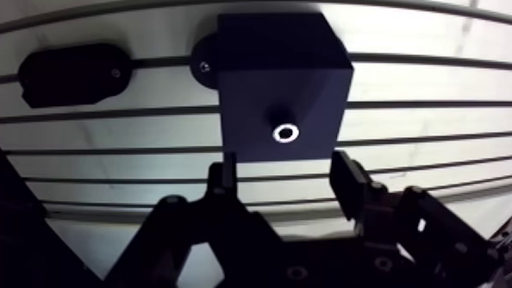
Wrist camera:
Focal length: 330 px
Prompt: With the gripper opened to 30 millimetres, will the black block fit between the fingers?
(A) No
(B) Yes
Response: (A) No

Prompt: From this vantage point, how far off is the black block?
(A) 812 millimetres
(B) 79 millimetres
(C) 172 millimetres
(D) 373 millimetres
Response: (C) 172 millimetres

